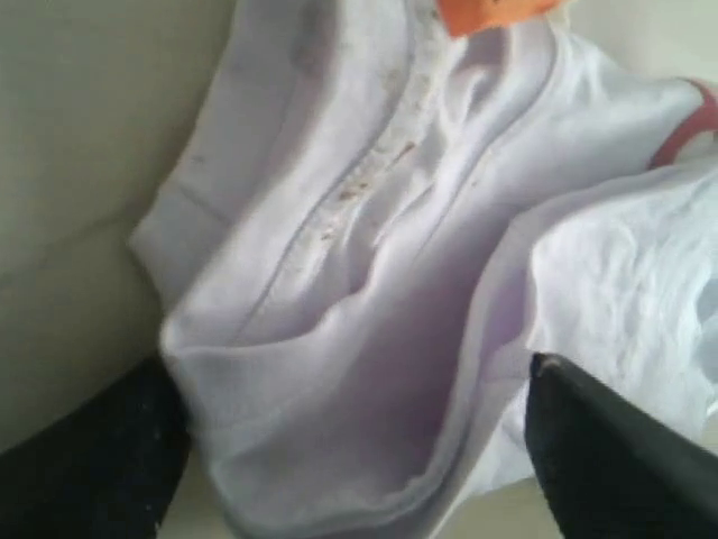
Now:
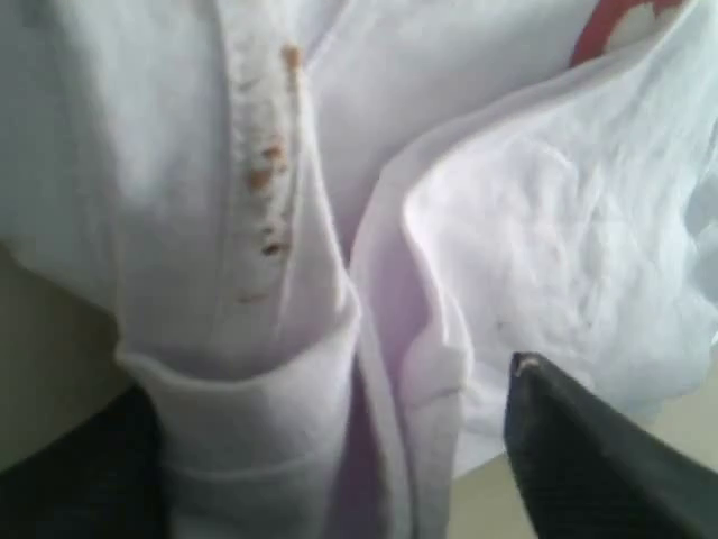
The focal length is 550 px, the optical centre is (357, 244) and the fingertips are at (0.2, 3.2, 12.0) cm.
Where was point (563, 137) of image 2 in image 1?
[635, 221]
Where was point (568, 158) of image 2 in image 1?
[633, 238]
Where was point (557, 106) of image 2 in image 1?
[639, 196]
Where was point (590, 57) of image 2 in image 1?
[664, 164]
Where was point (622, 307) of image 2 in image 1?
[646, 367]
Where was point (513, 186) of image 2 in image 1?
[594, 252]
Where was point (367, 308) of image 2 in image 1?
[482, 314]
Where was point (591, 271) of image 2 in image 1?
[630, 332]
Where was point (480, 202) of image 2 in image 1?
[572, 259]
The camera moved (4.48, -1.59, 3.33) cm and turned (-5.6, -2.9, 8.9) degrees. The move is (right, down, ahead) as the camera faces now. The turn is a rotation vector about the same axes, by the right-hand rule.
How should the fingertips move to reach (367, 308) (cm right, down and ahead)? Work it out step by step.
In image 1: (482, 314)
Lens distortion: small
With the camera's turn undone = (482, 314) rotated by (5.6, 2.9, -8.9) degrees = (516, 238)
Parallax in x = 516 − 367 = 149 px
Pixels from centre = 516 − 357 = 159 px
Depth = (focal length × move right − pixels from centre × move ahead) / parallax = (550 × 4.48 − 159 × 3.33) / 149 = (2464 − 529.47) / 149 = 1934.53 / 149 = 13.0 cm
Right of the camera = (x − centre x) × depth / focal length = (367 − 357) × 13.0 / 550 = 0.2 cm
Down from the camera = (y − centre y) × depth / focal length = (308 − 244) × 13.0 / 550 = 1.5 cm
Offset = (right, down, depth) − fingertips = (0.2, 1.5, 13.0) − (0.2, 3.2, 12.0) = (0.0, -1.7, 1.0) cm
Between the fingers? no
